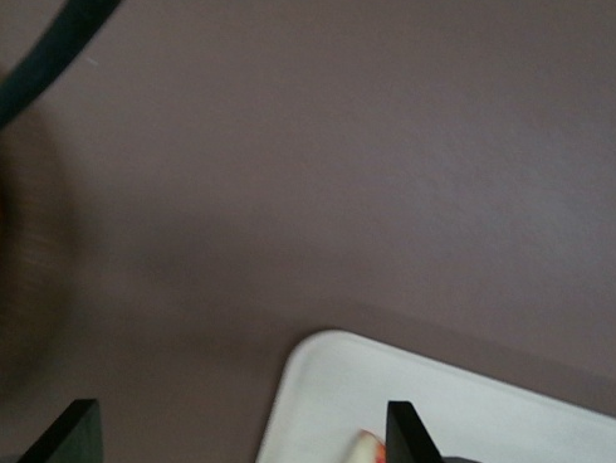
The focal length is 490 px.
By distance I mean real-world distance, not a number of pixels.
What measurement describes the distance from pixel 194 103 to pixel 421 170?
154 mm

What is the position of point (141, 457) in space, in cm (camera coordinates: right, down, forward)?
(-11.9, 16.1, 33.6)

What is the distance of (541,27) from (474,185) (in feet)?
0.330

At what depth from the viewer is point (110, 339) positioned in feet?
1.094

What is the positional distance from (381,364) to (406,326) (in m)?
0.029

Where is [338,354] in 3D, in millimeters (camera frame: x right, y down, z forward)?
(20, 80, 317)

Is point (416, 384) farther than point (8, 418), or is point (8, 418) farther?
point (8, 418)

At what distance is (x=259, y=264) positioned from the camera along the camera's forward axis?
322mm

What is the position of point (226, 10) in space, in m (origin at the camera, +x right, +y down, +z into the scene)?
(-0.053, -0.143, 0.318)

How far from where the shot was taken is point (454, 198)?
31.0 centimetres

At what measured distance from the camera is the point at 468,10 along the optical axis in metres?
0.305

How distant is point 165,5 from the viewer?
321 mm

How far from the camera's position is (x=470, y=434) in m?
0.313

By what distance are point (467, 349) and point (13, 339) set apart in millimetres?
316

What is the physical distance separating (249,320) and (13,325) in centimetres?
17.5

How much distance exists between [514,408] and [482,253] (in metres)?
0.101

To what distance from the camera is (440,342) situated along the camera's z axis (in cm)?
31.4

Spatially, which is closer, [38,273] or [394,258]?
[394,258]

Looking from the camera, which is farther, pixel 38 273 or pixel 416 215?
pixel 38 273

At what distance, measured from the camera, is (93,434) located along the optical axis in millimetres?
138

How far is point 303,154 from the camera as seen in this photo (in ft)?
1.040
